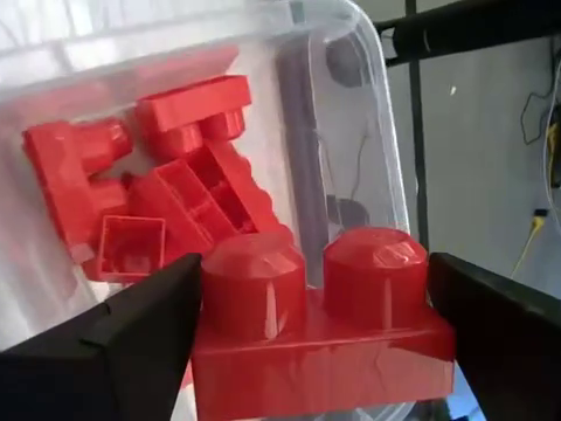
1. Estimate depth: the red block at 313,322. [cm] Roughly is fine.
9
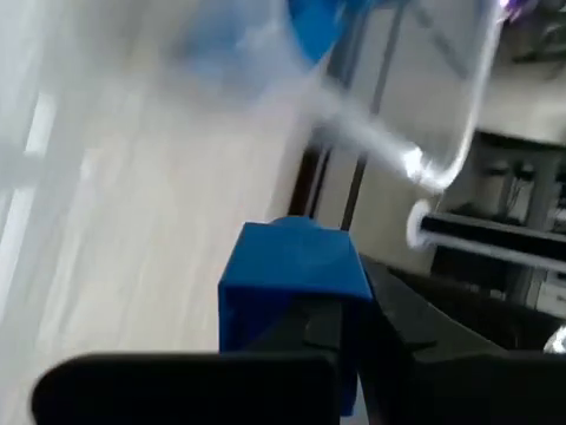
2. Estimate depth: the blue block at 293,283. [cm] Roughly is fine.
8
